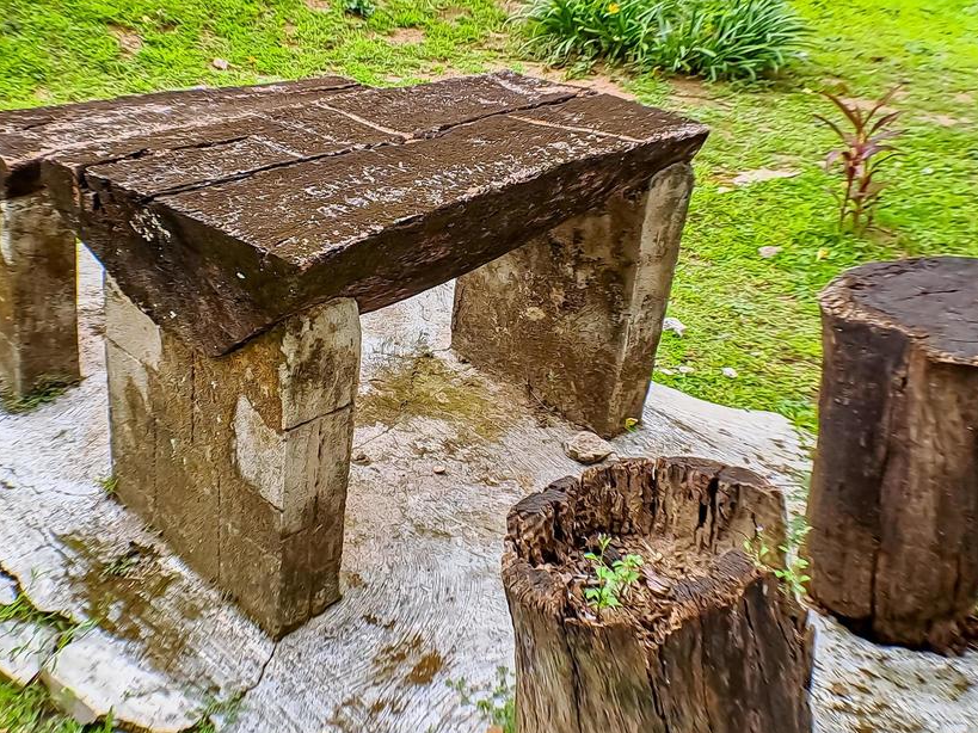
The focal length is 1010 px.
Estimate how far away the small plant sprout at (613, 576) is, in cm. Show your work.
Endpoints: (608, 536), (608, 608)
Actual size ≈ 11.7 cm
Apparent size = 608 − 536 = 72 px
Distance from the camera = focal length × actual size ÷ apparent size = 1010 × 11.7 ÷ 72 = 164.1 cm
